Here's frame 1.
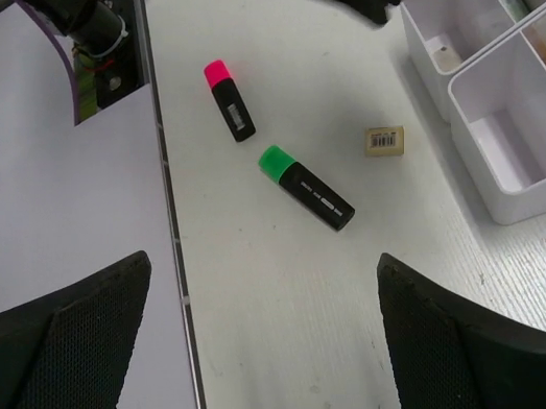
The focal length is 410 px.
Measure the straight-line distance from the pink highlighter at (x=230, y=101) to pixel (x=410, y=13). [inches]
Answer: The vector from the pink highlighter at (x=230, y=101) to pixel (x=410, y=13) has a length of 7.5 inches.
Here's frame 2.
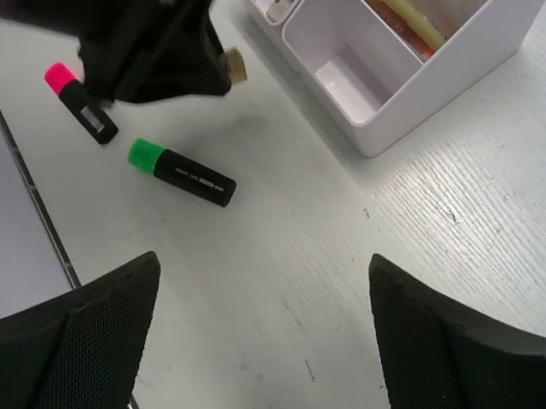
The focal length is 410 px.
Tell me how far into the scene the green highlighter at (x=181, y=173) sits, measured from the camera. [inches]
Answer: The green highlighter at (x=181, y=173) has a depth from the camera of 13.8 inches.
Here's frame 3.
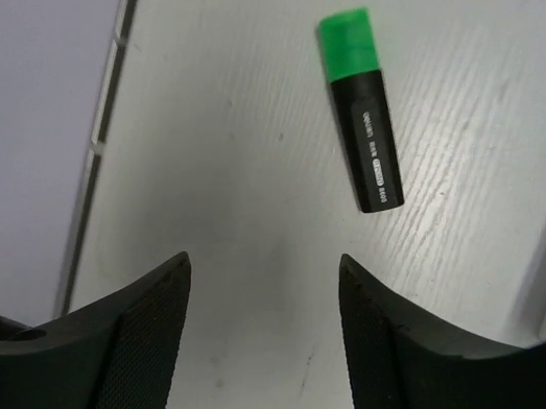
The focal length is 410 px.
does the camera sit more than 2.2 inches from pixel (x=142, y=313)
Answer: yes
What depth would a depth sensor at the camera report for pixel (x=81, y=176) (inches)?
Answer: Pixel (x=81, y=176) is at a depth of 9.9 inches.
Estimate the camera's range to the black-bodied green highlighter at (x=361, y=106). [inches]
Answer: By my estimate, the black-bodied green highlighter at (x=361, y=106) is 8.3 inches from the camera.
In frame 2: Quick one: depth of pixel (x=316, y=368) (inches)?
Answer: Along the camera's viewing axis, pixel (x=316, y=368) is 11.8 inches out.
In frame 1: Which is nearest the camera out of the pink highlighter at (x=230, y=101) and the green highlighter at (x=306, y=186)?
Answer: Of the two, the pink highlighter at (x=230, y=101) and the green highlighter at (x=306, y=186), the one nearest the camera is the green highlighter.
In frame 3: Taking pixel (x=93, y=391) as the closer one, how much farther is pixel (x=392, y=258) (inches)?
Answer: Pixel (x=392, y=258) is farther from the camera than pixel (x=93, y=391) by 6.4 inches.
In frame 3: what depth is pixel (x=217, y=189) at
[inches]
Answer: Along the camera's viewing axis, pixel (x=217, y=189) is 9.5 inches out.
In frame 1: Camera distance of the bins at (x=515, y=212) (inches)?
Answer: The bins at (x=515, y=212) sit 10.7 inches from the camera.
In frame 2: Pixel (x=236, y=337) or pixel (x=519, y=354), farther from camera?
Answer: Between pixel (x=236, y=337) and pixel (x=519, y=354), the greater distance from the camera belongs to pixel (x=236, y=337).
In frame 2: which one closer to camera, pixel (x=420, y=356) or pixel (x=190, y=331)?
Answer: Measured from the camera, the closer of pixel (x=420, y=356) and pixel (x=190, y=331) is pixel (x=420, y=356).
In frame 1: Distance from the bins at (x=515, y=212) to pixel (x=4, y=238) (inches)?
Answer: In the real scene, pixel (x=4, y=238) and the bins at (x=515, y=212) are separated by 22.9 inches, point to point.
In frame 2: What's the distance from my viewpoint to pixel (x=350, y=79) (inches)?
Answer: Pixel (x=350, y=79) is at a depth of 13.1 inches.
